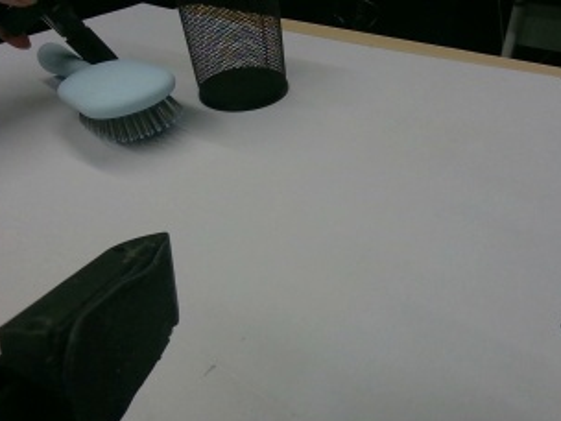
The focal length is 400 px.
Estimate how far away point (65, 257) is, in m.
0.225
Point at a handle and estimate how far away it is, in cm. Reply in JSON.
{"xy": [61, 61], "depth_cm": 38.3}
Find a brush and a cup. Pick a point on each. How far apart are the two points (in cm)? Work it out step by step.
Brush: at (115, 89), depth ~ 30.0 cm
Cup: at (231, 28), depth ~ 30.3 cm
Gap in the image plane ~ 9.9 cm
Depth gap = 30.3 - 30.0 = 0.3 cm
Total distance = sqrt(gap in the image plane**2 + depth gap**2) = sqrt(9.9**2 + 0.3**2) = 9.9 cm
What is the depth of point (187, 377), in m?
0.171
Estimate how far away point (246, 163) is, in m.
0.288
